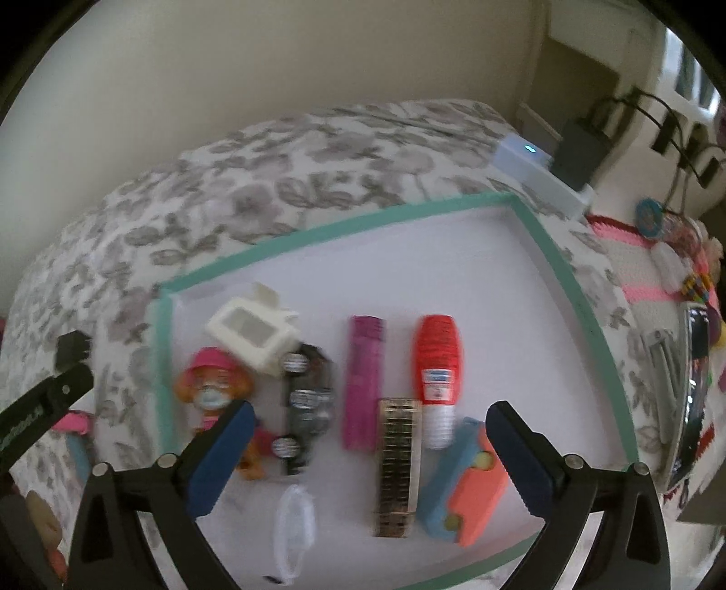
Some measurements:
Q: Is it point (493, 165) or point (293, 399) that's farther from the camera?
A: point (493, 165)
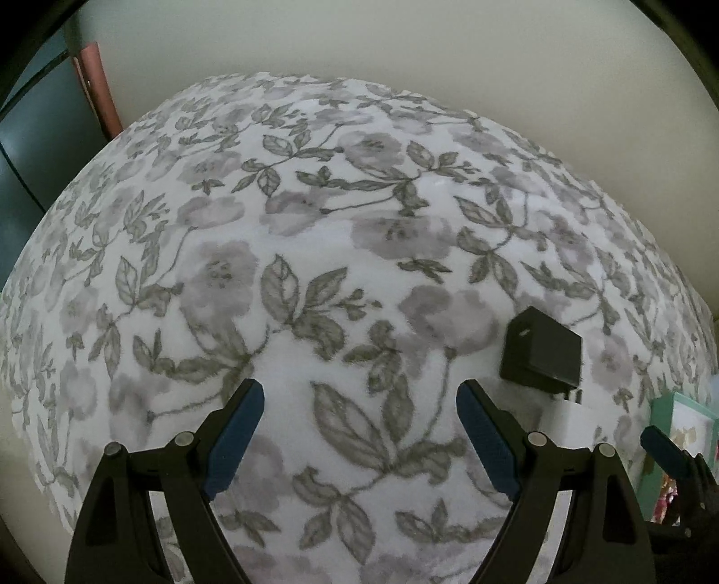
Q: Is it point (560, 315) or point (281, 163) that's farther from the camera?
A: point (281, 163)
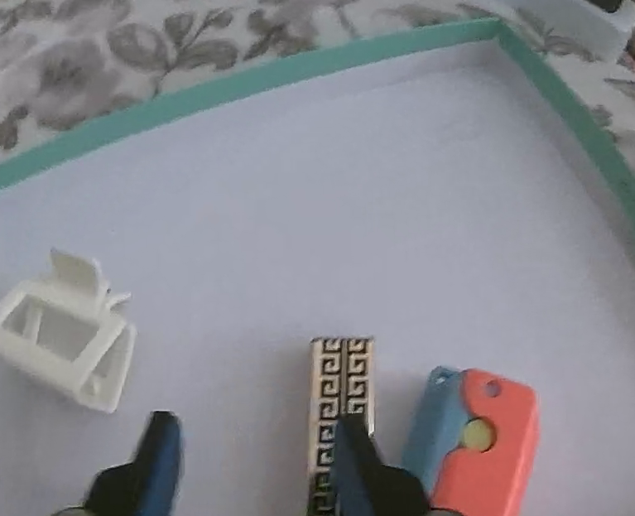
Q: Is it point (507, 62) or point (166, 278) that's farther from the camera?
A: point (507, 62)
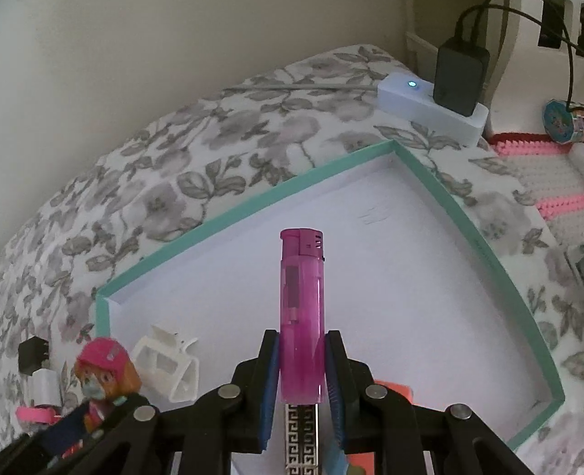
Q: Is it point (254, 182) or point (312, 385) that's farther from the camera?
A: point (254, 182)
